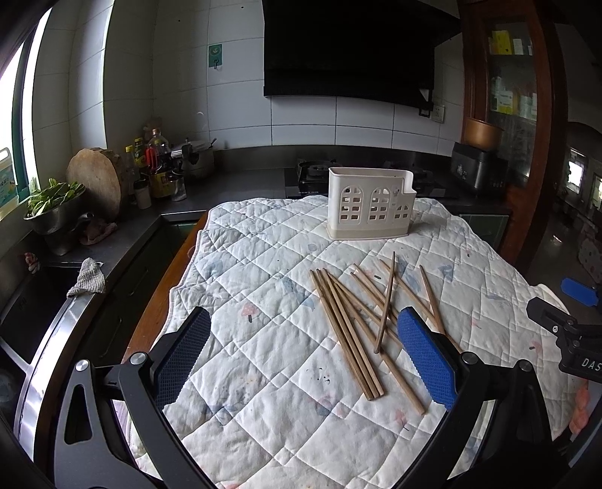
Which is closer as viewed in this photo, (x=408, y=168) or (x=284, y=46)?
(x=284, y=46)

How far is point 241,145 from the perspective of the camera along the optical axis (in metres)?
1.11

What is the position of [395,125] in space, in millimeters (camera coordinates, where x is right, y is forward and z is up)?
(513, 1104, 660)

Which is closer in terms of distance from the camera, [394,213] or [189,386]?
[189,386]

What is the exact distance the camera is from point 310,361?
25.5 cm

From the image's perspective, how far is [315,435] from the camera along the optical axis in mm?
174

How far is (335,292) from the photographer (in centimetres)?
34.9

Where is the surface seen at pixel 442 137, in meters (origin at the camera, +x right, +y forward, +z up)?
(0.859, 1.143, 0.656)

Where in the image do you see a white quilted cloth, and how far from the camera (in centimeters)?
(263,263), 42.5 centimeters

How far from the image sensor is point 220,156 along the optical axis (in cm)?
109.2

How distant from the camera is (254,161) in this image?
1.13 metres

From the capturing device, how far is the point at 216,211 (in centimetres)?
62.7

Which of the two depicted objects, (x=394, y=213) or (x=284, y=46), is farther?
(x=284, y=46)

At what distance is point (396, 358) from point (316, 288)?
0.540ft

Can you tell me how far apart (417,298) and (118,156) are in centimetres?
91.6

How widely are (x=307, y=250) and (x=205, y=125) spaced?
98.9 cm

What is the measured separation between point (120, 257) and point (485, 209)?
137.0 centimetres

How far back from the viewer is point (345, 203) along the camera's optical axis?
1.495 ft
